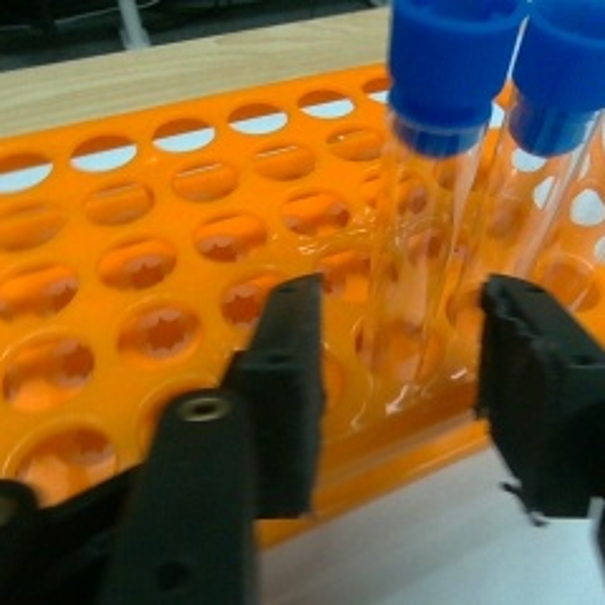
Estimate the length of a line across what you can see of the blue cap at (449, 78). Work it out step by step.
Real size: about 1.3 cm
Edge pixels: (391, 78), (505, 78)
Size in pixels = 505 - 391 = 114 px
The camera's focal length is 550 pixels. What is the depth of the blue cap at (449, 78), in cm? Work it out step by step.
Depth = focal length * real size / size in pixels = 550 * 1.3 / 114 = 6.3 cm
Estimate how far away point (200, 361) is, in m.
0.11
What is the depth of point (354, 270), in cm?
13.1
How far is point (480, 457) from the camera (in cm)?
15.3
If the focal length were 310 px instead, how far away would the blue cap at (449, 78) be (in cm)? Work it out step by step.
Depth = focal length * real size / size in pixels = 310 * 1.3 / 114 = 3.5 cm
